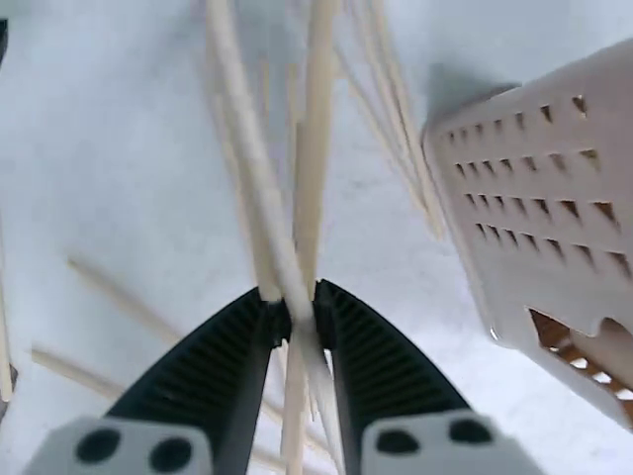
What's the depth of the basket @ (534,218) in this frame? Report lengths in mm. Use a full sentence. -> The camera is separated from the basket @ (534,218) by 165 millimeters.
How far away from the viewer does pixel (393,311) sit? Report lengths in mm. Use a full sentence. -> The distance from the camera to pixel (393,311) is 256 millimeters.
Can you tell me whether pixel (514,77) or pixel (465,461) is closer to the camera? Use a full sentence. -> The nearer to the camera, of pixel (514,77) and pixel (465,461), is pixel (465,461).
Need depth of pixel (139,242) from the camera. Report lengths in mm. Use a full sentence. -> Looking through the camera, pixel (139,242) is about 239 millimeters away.
What depth would a depth sensor at the camera report for pixel (527,66)? Report lengths in mm. Use a full sentence. -> Pixel (527,66) sits 248 millimeters from the camera.
